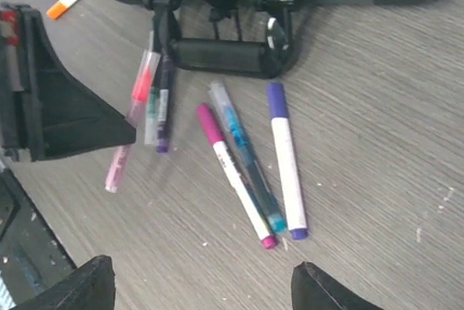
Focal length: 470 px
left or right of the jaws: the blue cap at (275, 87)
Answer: right
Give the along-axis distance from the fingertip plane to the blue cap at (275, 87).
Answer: 22.4 centimeters
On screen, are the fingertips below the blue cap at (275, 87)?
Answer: yes
